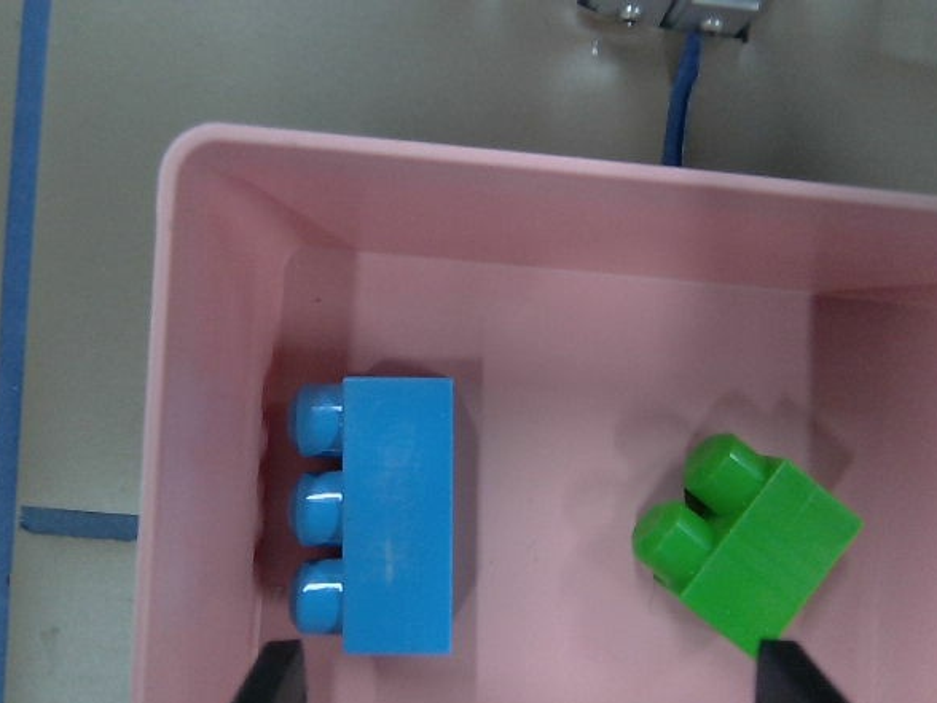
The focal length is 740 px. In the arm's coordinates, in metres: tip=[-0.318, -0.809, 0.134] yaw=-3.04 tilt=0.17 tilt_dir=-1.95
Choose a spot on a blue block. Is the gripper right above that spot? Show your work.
Blue block: pixel (384, 506)
Going straight down, the gripper lands at: (487, 542)
Offset right in the image ≈ -0.038 m
Offset up in the image ≈ 0.020 m
Image right, in the arm's axes = (cos(yaw), sin(yaw)) = (cos(-3.04), sin(-3.04)) = (-0.995, -0.101)
Image up, in the arm's axes = (-sin(yaw), cos(yaw)) = (0.101, -0.995)
Move = offset right × image right + offset up × image up = -0.038 × (-0.995, -0.101) + 0.020 × (0.101, -0.995) = (0.040, -0.016) m
New position = tip + move = (-0.318, -0.809) + (0.040, -0.016) = (-0.278, -0.825) m
Length of the move = √(0.040² + (-0.016)²) = 0.043 m
Lined up (within 0.02 m)? 0.043 ≥ 0.02, so no
